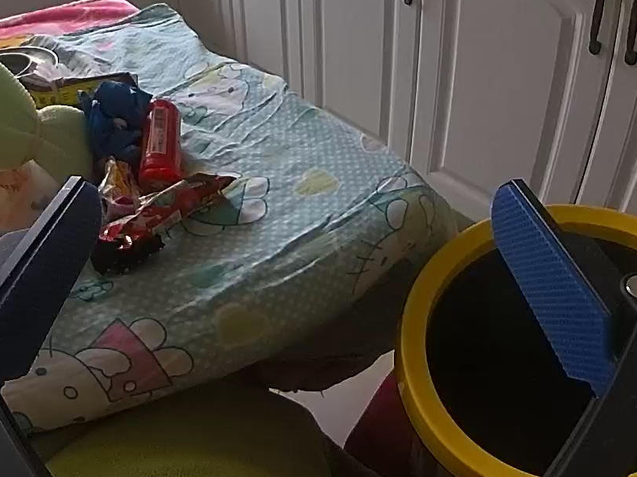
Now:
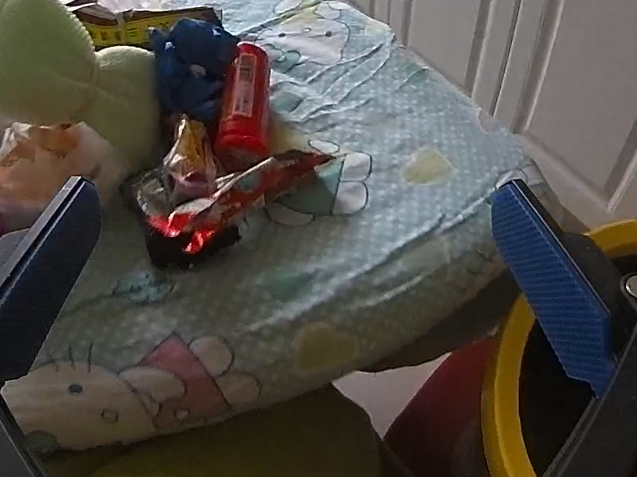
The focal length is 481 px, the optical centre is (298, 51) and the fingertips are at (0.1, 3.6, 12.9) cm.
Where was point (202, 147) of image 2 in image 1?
[128, 180]
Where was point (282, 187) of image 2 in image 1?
[194, 206]
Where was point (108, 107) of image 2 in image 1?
[50, 154]
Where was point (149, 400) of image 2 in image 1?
[102, 375]
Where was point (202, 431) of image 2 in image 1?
[152, 409]
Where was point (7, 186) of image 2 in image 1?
out of view
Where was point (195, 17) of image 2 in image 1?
[115, 80]
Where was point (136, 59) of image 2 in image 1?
[69, 115]
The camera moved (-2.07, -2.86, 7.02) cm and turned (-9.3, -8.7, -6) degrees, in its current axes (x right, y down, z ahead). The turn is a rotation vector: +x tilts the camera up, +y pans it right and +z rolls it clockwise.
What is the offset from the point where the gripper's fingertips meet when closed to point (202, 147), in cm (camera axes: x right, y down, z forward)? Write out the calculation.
In image 1: (128, 180)
Lens distortion: too large to triangulate
Estimated depth ≈ 27.6 cm
Right of the camera = (x - centre x) · depth / focal length = (202 - 298) · 27.6 / 481 = -5.5 cm
Down from the camera = (y - centre y) · depth / focal length = (147 - 51) · 27.6 / 481 = 5.5 cm
From the fingertips = (right, down, depth) - fingertips = (-5.5, 5.5, 27.6) - (0.1, 3.6, 12.9) = (-5.6, 1.9, 14.7) cm
Between the fingers? no
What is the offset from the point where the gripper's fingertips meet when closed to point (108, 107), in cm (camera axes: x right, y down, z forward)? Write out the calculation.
In image 1: (50, 154)
Lens distortion: too large to triangulate
Estimated depth ≈ 26.5 cm
Right of the camera ≈ -11.1 cm
Down from the camera ≈ 3.3 cm
From the fingertips = (right, down, depth) - fingertips = (-11.1, 3.3, 26.5) - (0.1, 3.6, 12.9) = (-11.2, -0.3, 13.6) cm
Between the fingers? no
